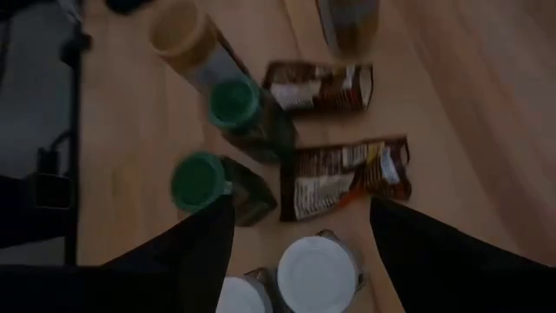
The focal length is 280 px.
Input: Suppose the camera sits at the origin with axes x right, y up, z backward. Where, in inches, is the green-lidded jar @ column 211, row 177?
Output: (-1.9, -0.5, -7.7)
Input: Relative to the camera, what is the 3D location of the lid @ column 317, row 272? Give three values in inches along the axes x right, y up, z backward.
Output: (0.8, -2.5, -6.2)
